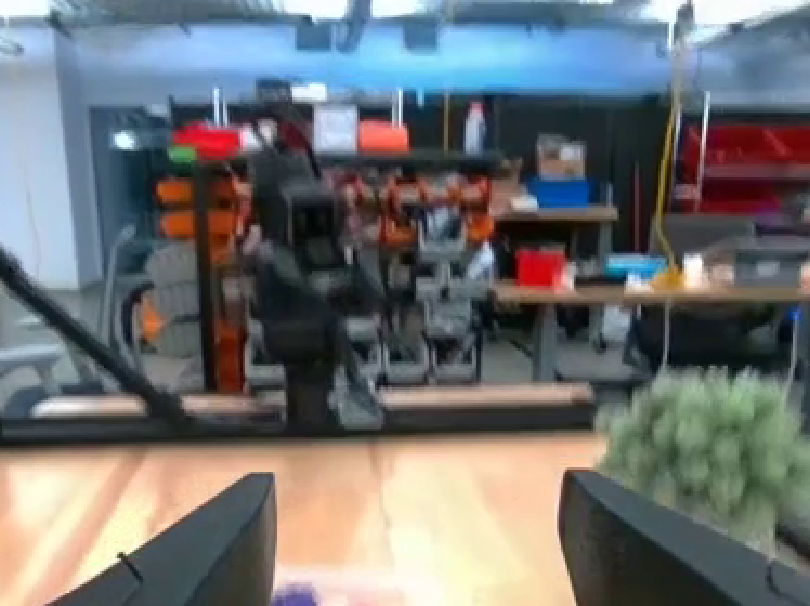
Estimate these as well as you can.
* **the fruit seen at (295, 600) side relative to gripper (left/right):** Left.
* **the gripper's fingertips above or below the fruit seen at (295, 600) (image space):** Above.
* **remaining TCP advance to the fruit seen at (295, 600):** 22.5 cm.
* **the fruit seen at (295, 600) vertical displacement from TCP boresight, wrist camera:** Down by 19.5 cm.
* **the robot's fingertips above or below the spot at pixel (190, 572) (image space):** Above.
